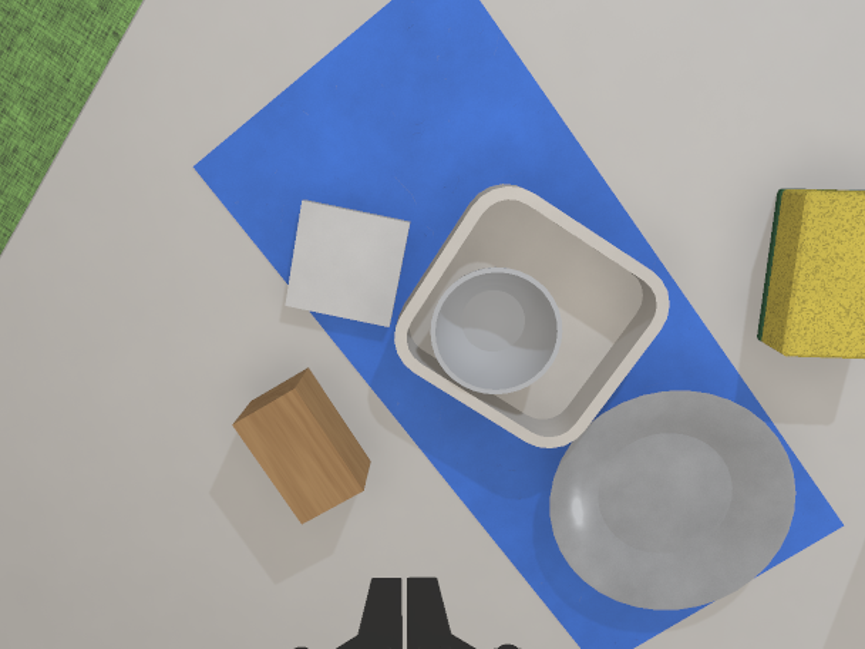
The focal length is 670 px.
Query: please estimate depth for the block near column 303, row 446
Result: 426 millimetres.
Query: Measure the sideways offset of the tray near column 582, row 293 from the jaws.
Result: Right: 116 millimetres.
Query: Compute the lateral displacement of the bowl near column 495, row 330 from the center of the fingertips.
Result: Right: 60 millimetres.
Query: aligned with the block near column 303, row 446 within 34 millimetres? Reply YES or NO.
Result: NO.
Query: Report the depth value at the sponge near column 818, row 275.
Result: 393 millimetres.
Query: For alignment with the tile near column 346, row 262, would you move the gripper left or right?
Result: Left.
Query: remaining fingertip advance to the plate near column 672, row 500?
Result: 281 millimetres.
